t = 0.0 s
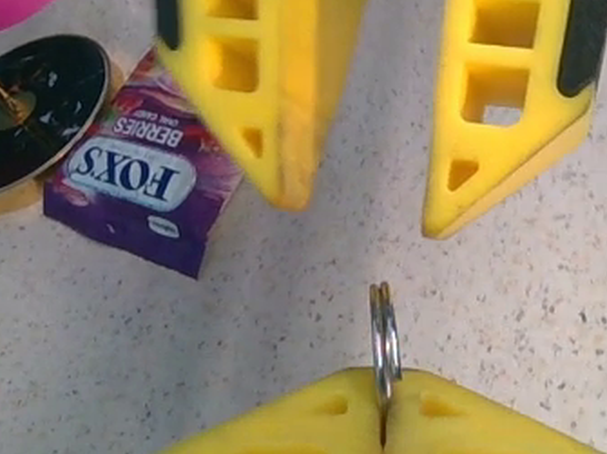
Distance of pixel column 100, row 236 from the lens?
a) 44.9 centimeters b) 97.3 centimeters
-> a
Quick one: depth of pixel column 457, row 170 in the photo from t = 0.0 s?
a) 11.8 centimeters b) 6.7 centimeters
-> a
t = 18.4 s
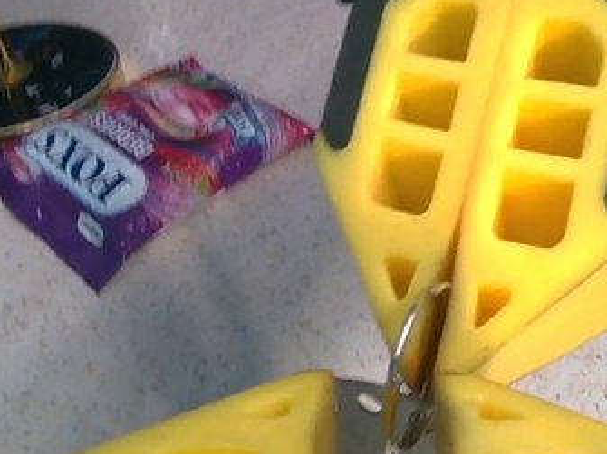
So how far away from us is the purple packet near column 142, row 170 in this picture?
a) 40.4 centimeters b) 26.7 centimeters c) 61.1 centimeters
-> a
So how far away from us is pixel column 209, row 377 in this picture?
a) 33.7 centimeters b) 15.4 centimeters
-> a
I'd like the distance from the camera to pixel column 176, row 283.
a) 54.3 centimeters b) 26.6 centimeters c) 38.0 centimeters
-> c
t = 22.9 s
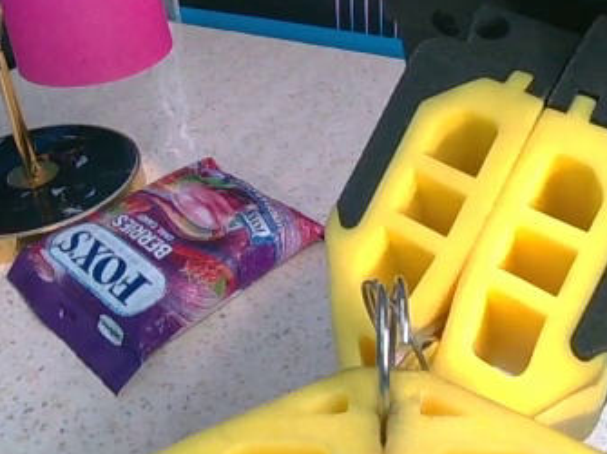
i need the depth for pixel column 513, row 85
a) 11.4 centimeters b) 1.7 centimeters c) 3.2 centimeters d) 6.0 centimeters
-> a
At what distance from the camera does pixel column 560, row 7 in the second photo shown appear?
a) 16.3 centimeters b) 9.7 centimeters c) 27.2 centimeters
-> b
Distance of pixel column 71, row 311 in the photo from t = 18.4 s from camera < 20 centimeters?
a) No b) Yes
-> a
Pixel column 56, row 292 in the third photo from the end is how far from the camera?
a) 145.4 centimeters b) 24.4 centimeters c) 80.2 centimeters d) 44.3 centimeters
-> d
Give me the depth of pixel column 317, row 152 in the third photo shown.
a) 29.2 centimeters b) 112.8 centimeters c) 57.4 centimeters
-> c
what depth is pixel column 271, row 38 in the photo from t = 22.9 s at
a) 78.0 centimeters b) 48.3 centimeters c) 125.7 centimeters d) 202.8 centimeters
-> a
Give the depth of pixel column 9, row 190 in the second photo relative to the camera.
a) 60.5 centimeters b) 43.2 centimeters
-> b
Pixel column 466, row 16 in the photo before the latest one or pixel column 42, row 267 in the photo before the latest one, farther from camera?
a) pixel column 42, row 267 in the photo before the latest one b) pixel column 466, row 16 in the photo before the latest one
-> a
